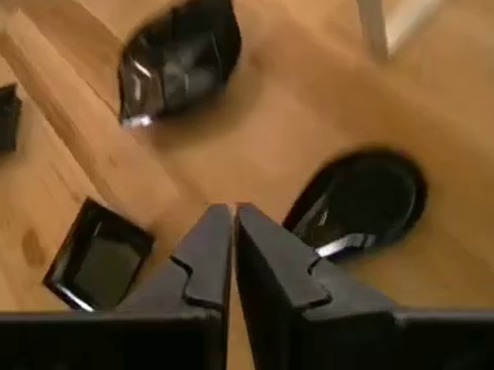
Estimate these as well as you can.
<question>What does the wavy plate seen at (179, 53) measure across in centimeters?</question>
<answer>Approximately 8.8 cm.</answer>
<question>What's the distance between the square plate seen at (101, 255) and the wavy plate seen at (179, 53) in centimeters?</question>
<answer>About 13.8 cm, straight-line.</answer>
<question>Depth to the square plate seen at (101, 255), please. (Unit: centimeters)</question>
<answer>It's roughly 26.7 cm from the lens.</answer>
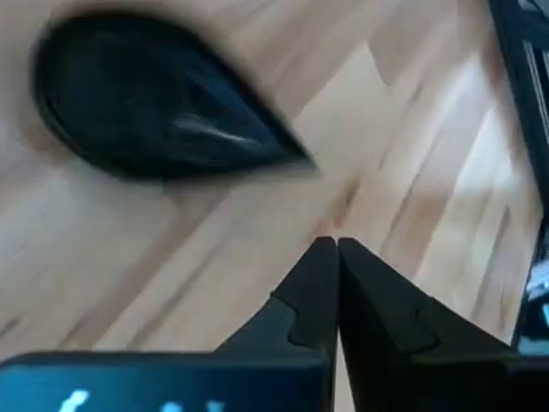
<question>What does the teardrop plate seen at (157, 117) measure across in centimeters?</question>
<answer>Approximately 5.0 cm.</answer>
<question>Depth to the teardrop plate seen at (157, 117), please. (Unit: centimeters)</question>
<answer>It's roughly 13.9 cm from the lens.</answer>
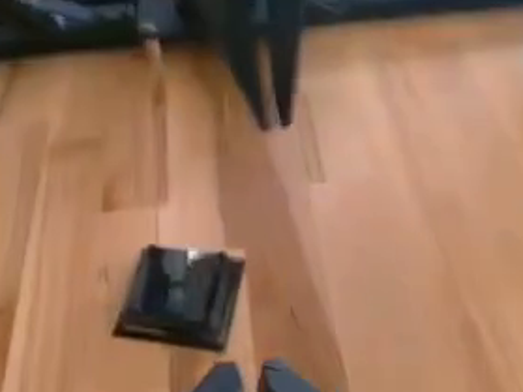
<question>What does the square plate seen at (182, 295) measure across in centimeters?</question>
<answer>Approximately 6.2 cm.</answer>
<question>Depth to the square plate seen at (182, 295), please. (Unit: centimeters)</question>
<answer>It's roughly 33.9 cm from the lens.</answer>
